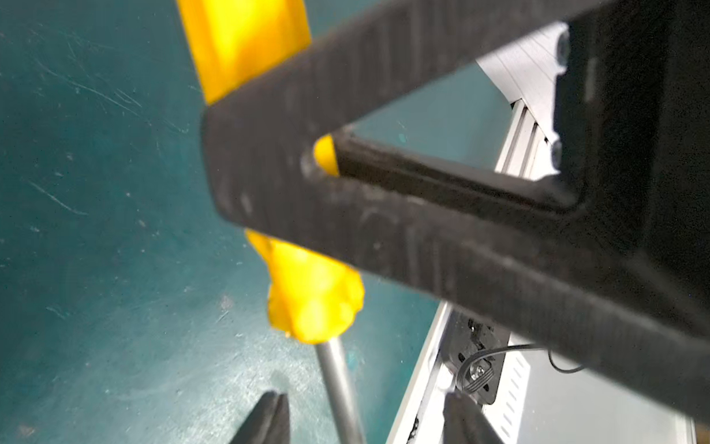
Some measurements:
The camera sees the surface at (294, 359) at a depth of 24.7 centimetres.
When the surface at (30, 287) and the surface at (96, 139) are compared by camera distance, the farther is the surface at (96, 139).
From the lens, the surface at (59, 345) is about 18.1 centimetres away.
